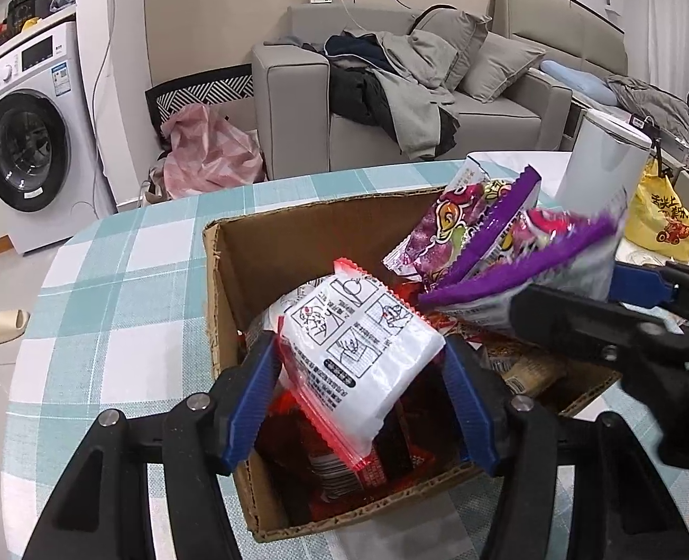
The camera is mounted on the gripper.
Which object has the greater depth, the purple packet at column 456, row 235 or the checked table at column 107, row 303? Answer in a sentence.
Between the purple packet at column 456, row 235 and the checked table at column 107, row 303, the object deeper in the scene is the checked table.
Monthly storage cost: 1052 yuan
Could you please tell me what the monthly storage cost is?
The monthly storage cost is 1052 yuan.
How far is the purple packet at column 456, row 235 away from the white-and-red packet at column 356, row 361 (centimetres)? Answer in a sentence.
The straight-line distance between the purple packet at column 456, row 235 and the white-and-red packet at column 356, row 361 is 9.7 cm.
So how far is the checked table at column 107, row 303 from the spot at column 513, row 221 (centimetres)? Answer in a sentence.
The actual distance between the checked table at column 107, row 303 and the spot at column 513, row 221 is close to 35.8 cm.
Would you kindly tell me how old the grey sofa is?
I'm afraid the photo can't show how old the sofa is.
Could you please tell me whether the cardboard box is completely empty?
No, the cardboard box has several packets in it.
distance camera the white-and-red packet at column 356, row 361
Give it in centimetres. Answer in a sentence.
The depth at the white-and-red packet at column 356, row 361 is 10.6 cm.
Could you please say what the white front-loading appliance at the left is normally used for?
Washing clothes
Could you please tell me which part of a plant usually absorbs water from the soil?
A plant's roots usually absorb water from the soil.
